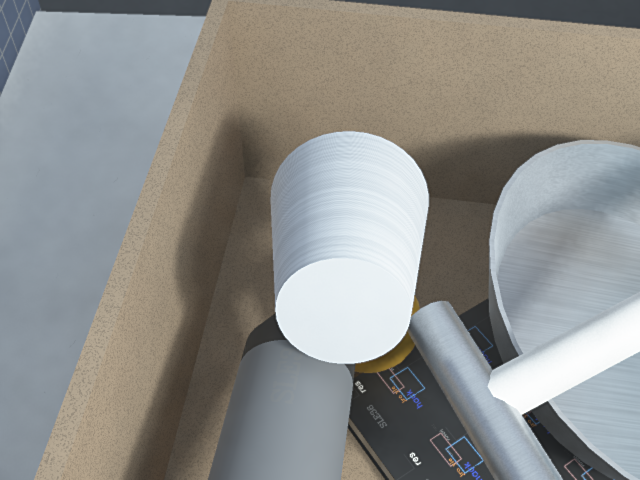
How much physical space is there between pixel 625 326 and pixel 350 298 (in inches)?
5.22

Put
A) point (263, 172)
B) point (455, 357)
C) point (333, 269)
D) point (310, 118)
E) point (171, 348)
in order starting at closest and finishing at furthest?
point (333, 269) → point (455, 357) → point (171, 348) → point (310, 118) → point (263, 172)

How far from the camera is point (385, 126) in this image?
57.3 centimetres

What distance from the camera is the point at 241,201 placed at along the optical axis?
62.1 cm

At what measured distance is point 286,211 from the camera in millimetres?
400

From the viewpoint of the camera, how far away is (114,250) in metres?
0.594

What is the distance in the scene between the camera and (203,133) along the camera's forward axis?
48.1 cm

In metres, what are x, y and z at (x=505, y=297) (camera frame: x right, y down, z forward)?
(0.111, 0.034, 0.472)

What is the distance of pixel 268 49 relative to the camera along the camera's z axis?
1.746 feet

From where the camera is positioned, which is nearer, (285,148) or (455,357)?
(455,357)

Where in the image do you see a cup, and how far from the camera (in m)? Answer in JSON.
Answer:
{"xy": [346, 245], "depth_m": 0.357}

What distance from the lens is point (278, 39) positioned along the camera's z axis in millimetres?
524

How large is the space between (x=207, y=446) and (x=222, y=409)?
0.087 feet

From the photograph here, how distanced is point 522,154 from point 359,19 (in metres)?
0.163

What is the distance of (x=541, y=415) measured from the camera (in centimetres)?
42.4

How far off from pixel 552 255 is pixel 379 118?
158 millimetres

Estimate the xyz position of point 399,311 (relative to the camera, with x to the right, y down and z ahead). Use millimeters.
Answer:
(37, 33, 366)
